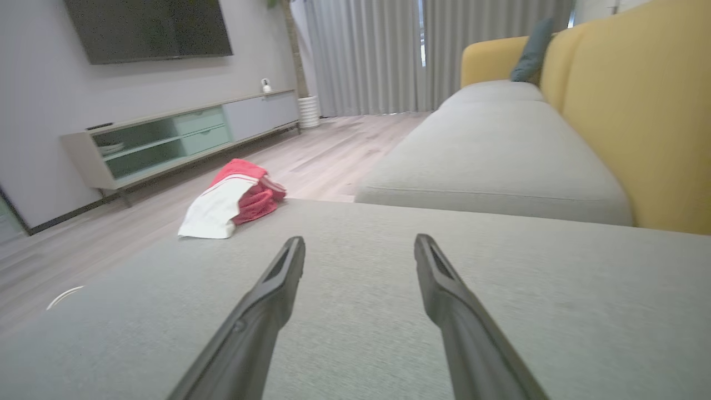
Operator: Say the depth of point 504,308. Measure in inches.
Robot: 9.1 in
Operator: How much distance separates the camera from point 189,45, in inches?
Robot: 87.2 in
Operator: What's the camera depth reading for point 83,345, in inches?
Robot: 11.0 in
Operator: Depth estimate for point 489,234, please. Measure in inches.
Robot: 13.3 in
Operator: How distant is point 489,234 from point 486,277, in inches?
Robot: 3.5 in
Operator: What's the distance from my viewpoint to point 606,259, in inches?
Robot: 10.5 in
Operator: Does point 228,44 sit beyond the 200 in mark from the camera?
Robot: no
